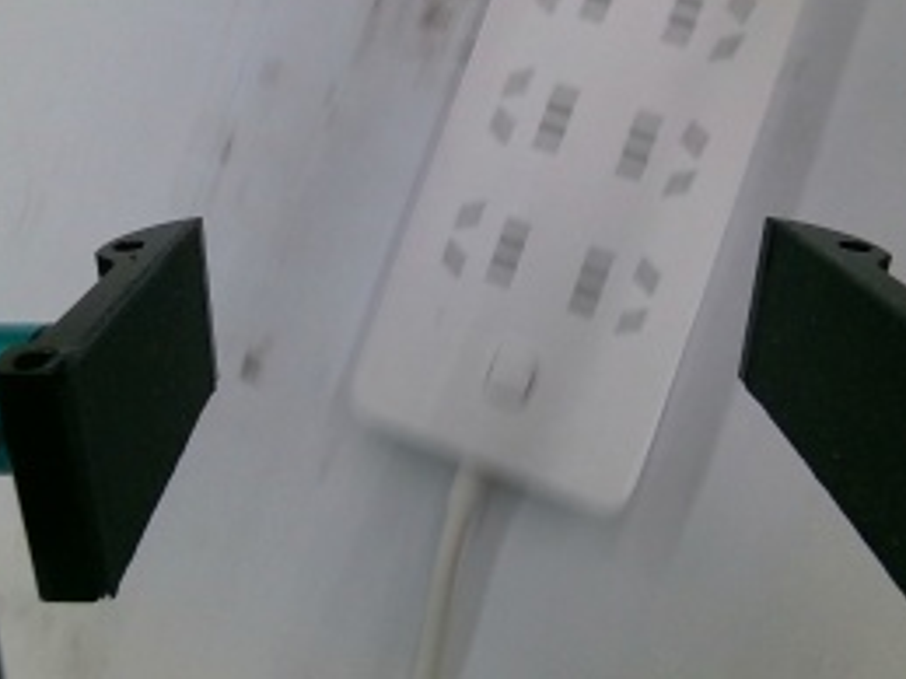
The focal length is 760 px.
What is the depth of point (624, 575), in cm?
23.8
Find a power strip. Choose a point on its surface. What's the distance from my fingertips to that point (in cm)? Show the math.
Where the fingertips would meet: pixel (477, 309), depth ≈ 11.4 cm
Power strip: pixel (550, 271), depth ≈ 22.1 cm
Ahead = object depth − fingertip depth = 22.1 − 11.4 = 10.7 cm
Right of the fingertips ≈ 3.0 cm
Down from the fingertips ≈ -0.4 cm
Total distance = √(ahead² + right² + down²) = √(10.7² + 3.0² + (-0.4)²) = 11.1 cm
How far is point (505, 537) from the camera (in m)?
0.244
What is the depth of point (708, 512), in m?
0.236
